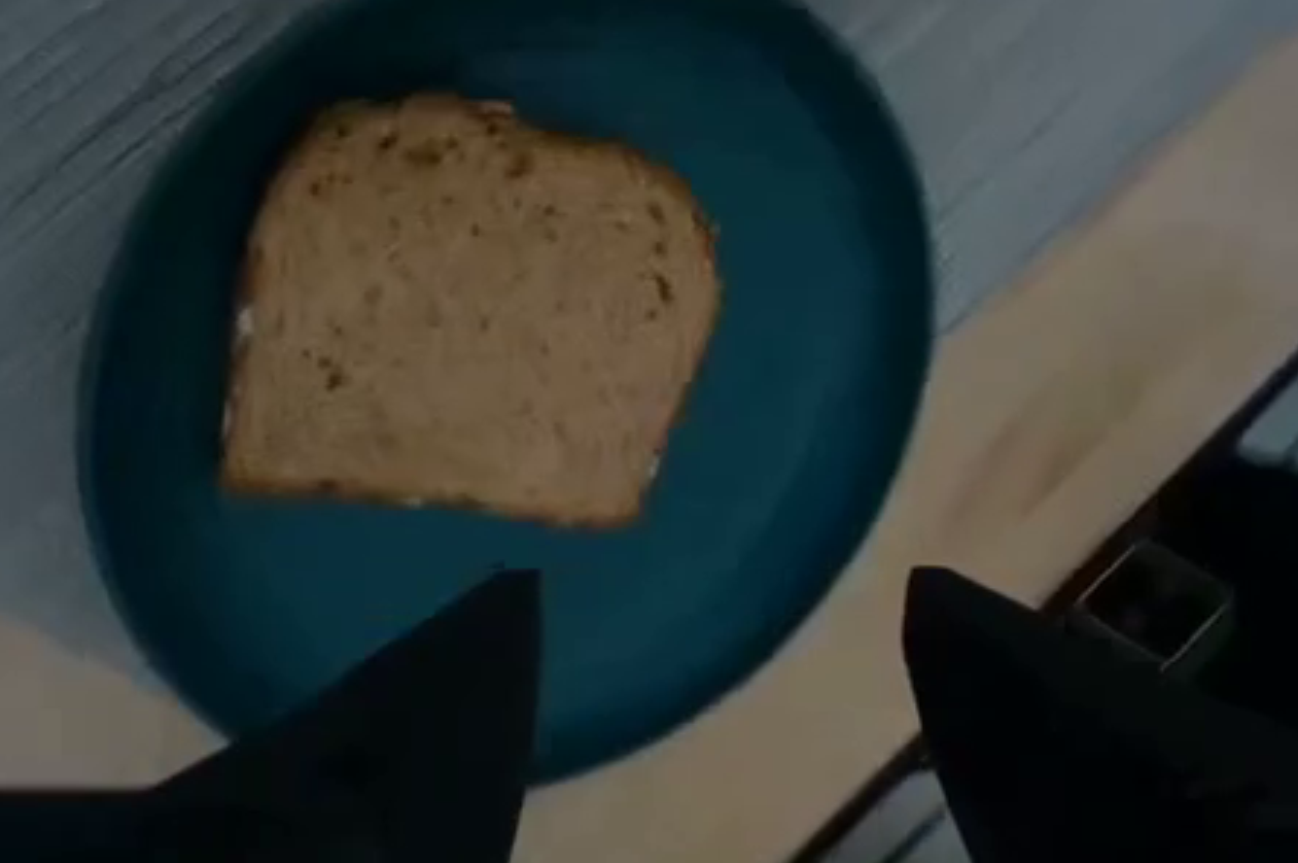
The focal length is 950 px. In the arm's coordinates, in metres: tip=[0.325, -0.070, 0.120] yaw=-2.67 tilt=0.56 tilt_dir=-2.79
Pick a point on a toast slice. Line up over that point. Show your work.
Toast slice: pixel (479, 298)
Going straight down, the gripper lands at: (403, 348)
Gap right in the picture ≈ 0.018 m
Gap up in the picture ≈ 0.009 m
Picture right, in the arm's axes = (cos(yaw), sin(yaw)) = (cos(-2.67), sin(-2.67)) = (-0.891, -0.454)
Picture up, in the arm's axes = (-sin(yaw), cos(yaw)) = (0.454, -0.891)
Move = gap right · picture right + gap up · picture up = 0.018 · (-0.891, -0.454) + 0.009 · (0.454, -0.891) = (-0.012, -0.016) m
Goal = tip + move = (0.325, -0.070) + (-0.012, -0.016) = (0.313, -0.086) m
Length of the move = √((-0.012)² + (-0.016)²) = 0.02000 m
Already lined up (within 0.02 m)? 0.02000 ≥ 0.02, so no
